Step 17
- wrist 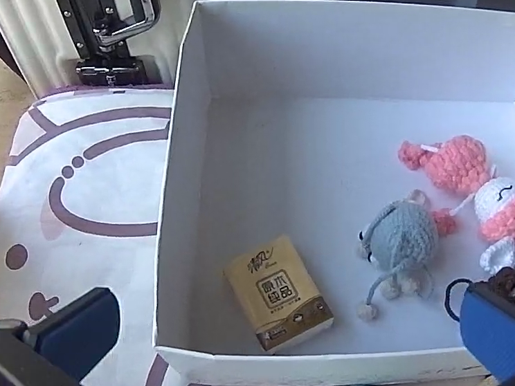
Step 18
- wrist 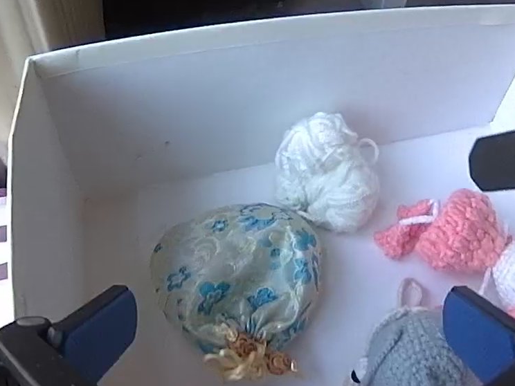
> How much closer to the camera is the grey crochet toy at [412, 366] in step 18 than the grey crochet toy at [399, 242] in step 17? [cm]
13.3 centimetres
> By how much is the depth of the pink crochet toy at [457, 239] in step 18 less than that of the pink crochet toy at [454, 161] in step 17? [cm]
12.2 centimetres
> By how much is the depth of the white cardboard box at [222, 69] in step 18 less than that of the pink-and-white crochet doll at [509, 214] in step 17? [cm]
10.4 centimetres
